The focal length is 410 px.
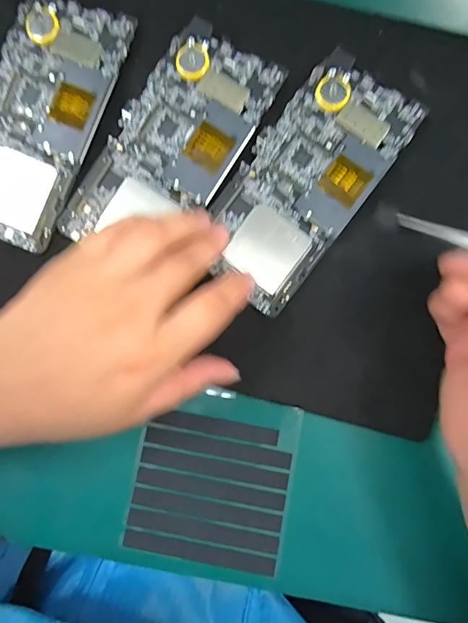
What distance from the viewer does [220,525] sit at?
0.805 ft

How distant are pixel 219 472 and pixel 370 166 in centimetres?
20.7

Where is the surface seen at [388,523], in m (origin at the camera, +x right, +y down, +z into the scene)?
(0.089, 0.122, 0.234)

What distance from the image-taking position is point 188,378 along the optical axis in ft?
0.708

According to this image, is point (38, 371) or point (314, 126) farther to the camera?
point (314, 126)

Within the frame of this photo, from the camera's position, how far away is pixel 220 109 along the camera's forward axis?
0.246m

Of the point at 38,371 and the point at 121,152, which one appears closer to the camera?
the point at 38,371

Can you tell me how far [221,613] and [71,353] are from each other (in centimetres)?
23.7

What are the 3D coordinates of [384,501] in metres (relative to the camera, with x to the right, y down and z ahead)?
(0.088, 0.111, 0.237)

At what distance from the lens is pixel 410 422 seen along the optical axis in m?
0.242

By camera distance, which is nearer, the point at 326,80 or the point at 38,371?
the point at 38,371

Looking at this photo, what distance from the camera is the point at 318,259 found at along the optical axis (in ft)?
0.814

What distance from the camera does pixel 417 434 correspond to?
9.50 inches

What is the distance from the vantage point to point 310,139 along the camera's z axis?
24.7cm

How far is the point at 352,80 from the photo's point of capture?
0.808 feet

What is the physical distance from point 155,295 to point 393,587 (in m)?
0.210

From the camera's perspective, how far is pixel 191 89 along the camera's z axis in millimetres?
249

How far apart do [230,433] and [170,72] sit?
22.8 cm

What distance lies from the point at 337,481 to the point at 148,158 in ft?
0.751

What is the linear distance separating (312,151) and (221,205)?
0.064 metres

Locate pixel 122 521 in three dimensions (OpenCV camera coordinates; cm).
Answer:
(-6.7, 12.6, 24.3)
